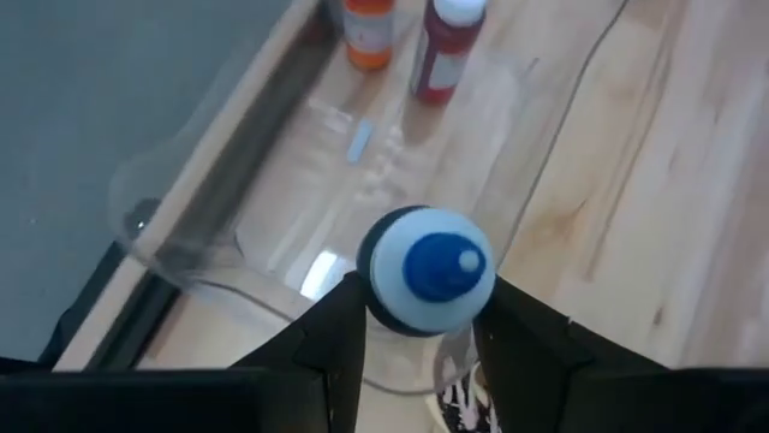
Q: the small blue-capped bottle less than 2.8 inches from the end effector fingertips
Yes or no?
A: yes
